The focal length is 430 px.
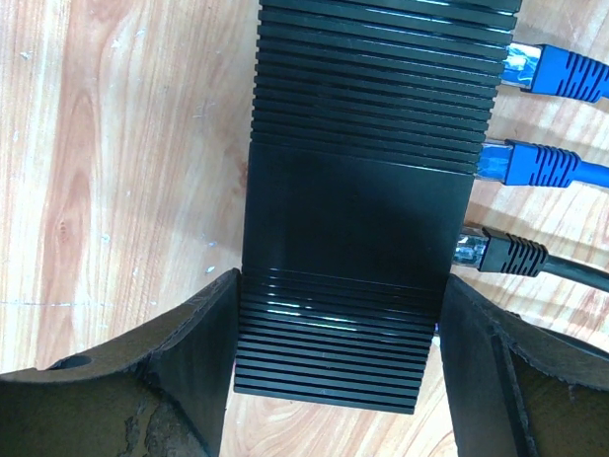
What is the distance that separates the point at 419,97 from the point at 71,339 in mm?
168

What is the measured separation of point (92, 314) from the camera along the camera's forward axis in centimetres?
18.0

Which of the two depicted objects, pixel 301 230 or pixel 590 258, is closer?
pixel 301 230

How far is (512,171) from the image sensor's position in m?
0.125

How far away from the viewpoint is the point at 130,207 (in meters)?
0.161

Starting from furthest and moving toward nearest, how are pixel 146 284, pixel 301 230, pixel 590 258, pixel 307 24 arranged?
1. pixel 146 284
2. pixel 590 258
3. pixel 301 230
4. pixel 307 24

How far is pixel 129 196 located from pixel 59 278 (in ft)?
0.157

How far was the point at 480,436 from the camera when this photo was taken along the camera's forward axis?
0.315ft

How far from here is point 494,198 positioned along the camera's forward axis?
146 millimetres

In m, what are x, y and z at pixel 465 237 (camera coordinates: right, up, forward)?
(0.053, -0.003, 0.136)

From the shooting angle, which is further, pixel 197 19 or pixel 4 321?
pixel 4 321

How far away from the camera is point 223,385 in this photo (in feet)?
0.386

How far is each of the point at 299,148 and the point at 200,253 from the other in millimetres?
69

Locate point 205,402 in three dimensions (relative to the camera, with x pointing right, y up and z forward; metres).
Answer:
(-0.023, -0.041, 0.103)

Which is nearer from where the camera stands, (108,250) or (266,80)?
(266,80)

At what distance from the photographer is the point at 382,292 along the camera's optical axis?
131 mm

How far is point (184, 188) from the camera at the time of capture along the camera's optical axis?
0.157 m

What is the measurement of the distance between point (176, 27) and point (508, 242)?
127 millimetres

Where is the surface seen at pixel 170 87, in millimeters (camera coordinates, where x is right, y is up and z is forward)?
(-44, 46, 145)

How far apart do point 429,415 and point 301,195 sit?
0.124m

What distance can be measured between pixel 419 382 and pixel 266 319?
57 mm

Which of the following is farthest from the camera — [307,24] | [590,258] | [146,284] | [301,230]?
[146,284]

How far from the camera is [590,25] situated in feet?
0.404
